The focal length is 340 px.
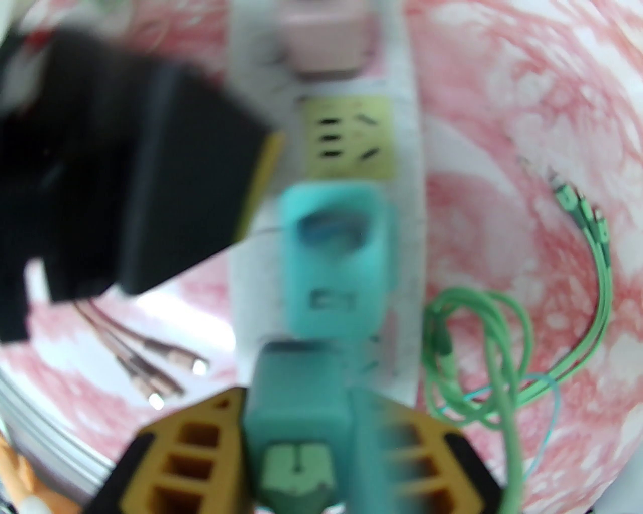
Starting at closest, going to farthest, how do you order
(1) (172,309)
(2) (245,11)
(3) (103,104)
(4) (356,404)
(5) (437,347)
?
1. (3) (103,104)
2. (4) (356,404)
3. (2) (245,11)
4. (5) (437,347)
5. (1) (172,309)

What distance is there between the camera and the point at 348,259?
0.265ft

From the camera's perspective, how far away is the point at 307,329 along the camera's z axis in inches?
3.32

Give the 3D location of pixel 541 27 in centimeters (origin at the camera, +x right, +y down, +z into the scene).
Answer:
(15.4, -14.0, 13.0)

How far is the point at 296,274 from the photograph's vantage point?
0.08 m

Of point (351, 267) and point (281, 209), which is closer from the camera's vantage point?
point (351, 267)

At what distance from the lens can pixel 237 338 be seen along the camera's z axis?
0.13 metres

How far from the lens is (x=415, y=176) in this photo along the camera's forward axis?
0.394 feet

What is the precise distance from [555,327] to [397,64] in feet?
0.55

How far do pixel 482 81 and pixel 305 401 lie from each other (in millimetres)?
169

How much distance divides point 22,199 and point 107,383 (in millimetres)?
182

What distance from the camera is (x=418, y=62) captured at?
0.470 feet

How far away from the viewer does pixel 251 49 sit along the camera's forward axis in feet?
0.40

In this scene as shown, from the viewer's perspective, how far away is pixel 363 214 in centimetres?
8.0

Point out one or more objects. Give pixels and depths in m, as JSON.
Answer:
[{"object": "turquoise adapter", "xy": [333, 260], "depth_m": 0.081}, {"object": "white power strip", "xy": [409, 211], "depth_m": 0.121}, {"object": "pink adapter", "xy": [329, 40], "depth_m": 0.085}]

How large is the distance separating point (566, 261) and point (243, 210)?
0.576 ft

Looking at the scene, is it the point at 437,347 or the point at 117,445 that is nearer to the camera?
the point at 437,347

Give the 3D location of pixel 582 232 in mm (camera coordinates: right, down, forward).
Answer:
(164, -7, 140)
